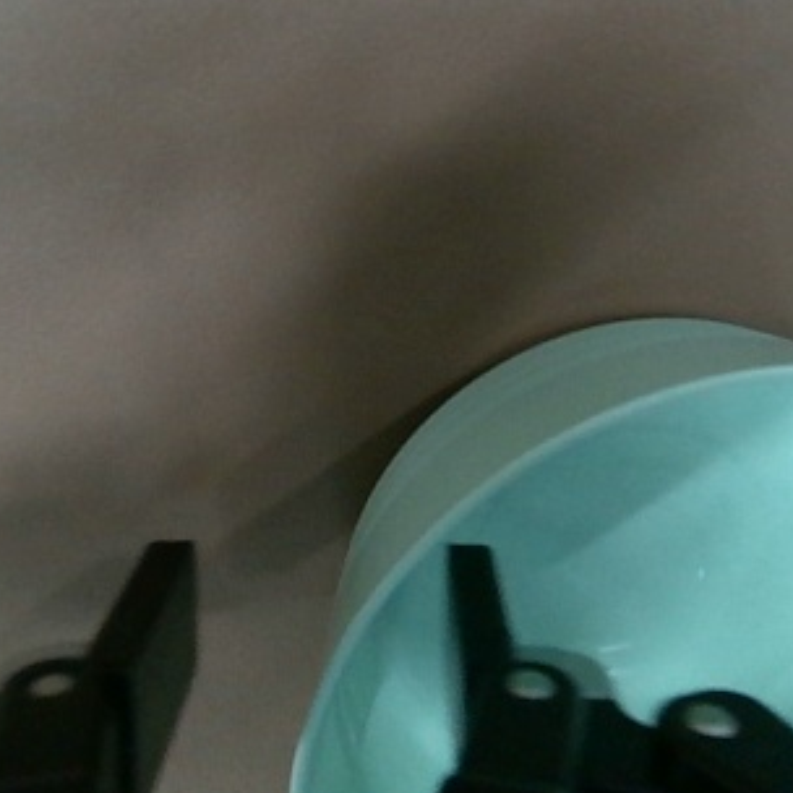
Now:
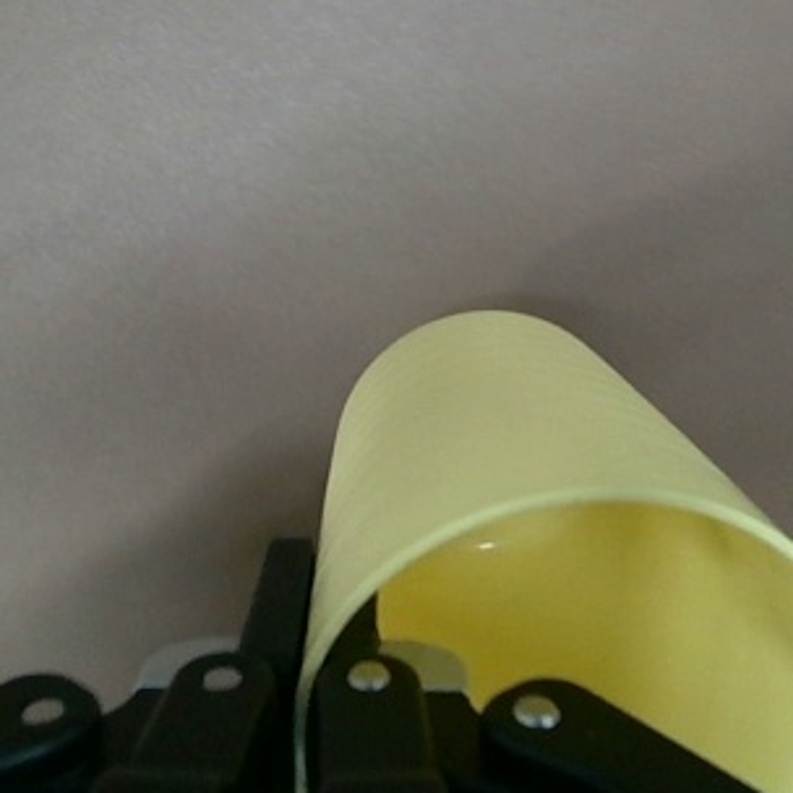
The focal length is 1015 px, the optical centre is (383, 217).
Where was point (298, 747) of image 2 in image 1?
on the gripper
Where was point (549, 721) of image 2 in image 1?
on the gripper
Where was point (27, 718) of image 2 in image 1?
on the gripper
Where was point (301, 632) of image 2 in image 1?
on the gripper
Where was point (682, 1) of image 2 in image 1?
out of view
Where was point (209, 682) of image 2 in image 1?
on the gripper
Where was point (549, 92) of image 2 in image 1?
out of view
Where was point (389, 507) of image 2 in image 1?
moved
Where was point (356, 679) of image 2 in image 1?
on the gripper
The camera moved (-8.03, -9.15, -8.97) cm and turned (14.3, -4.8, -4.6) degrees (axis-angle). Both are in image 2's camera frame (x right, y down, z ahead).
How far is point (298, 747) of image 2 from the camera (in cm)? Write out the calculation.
Match in image 1: it moves with the camera, so can't triangulate
Depth by eye ≈ 12.8 cm
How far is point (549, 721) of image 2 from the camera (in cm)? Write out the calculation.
Match in image 1: it moves with the camera, so can't triangulate
Depth by eye ≈ 10.7 cm
